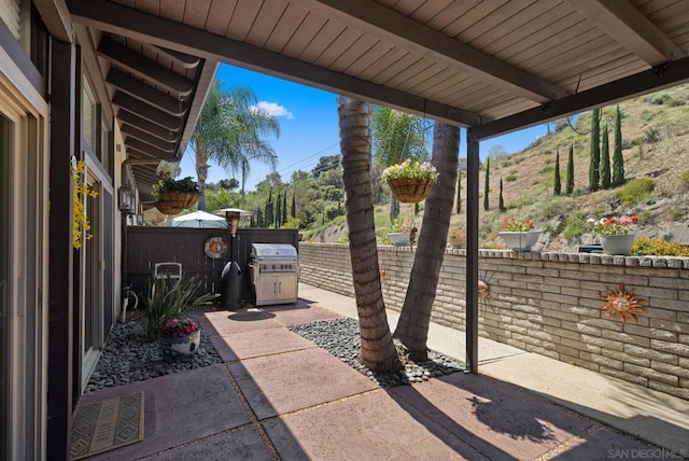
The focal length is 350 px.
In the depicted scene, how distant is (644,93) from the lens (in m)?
2.24

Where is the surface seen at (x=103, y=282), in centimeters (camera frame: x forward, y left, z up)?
(369, 253, -55)

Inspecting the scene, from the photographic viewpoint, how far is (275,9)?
1833 mm

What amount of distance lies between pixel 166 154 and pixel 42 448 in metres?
5.74

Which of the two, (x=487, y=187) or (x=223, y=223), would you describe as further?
(x=487, y=187)

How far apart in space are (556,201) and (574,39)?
11346 millimetres

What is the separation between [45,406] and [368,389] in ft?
6.88

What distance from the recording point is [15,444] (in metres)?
1.47

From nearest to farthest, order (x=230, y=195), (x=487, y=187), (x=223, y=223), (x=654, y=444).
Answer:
(x=654, y=444) → (x=223, y=223) → (x=487, y=187) → (x=230, y=195)

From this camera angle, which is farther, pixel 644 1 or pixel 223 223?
pixel 223 223

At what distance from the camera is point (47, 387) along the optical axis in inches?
65.8

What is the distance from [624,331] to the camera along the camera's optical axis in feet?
10.2

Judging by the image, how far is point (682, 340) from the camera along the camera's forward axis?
2771mm

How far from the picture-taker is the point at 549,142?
1894 centimetres

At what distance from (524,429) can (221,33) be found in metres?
3.16

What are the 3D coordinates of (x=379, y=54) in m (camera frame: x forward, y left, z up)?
(2.32, -0.23, 1.16)

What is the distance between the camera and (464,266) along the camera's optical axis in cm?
471

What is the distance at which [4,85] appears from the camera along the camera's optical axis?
50.8 inches

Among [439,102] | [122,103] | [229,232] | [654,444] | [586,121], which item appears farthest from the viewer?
[586,121]

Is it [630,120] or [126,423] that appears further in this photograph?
[630,120]

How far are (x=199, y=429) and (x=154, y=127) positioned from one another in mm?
4364

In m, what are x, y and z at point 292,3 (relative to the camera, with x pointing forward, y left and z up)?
(1.70, 0.25, 1.10)

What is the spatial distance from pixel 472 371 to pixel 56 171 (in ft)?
11.3
